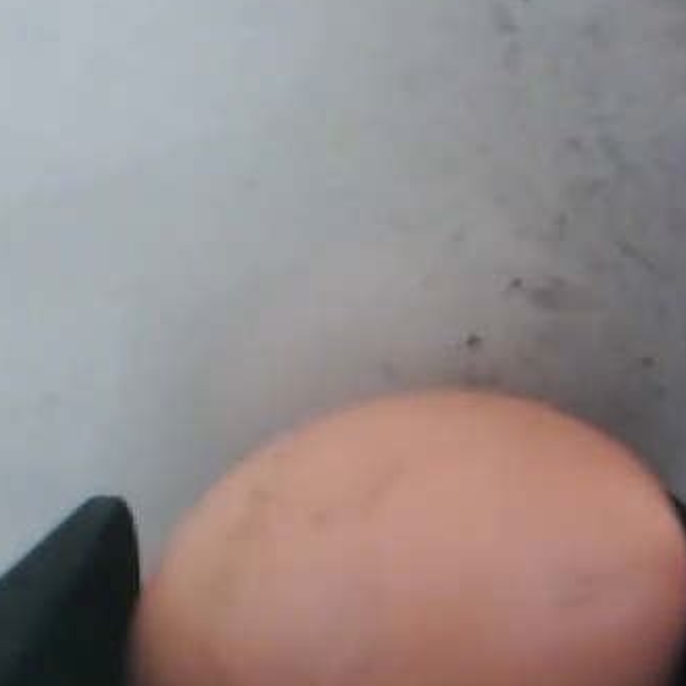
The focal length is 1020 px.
[INFO] tool tip to the brown egg @ <408, 630>: 3.4 cm.
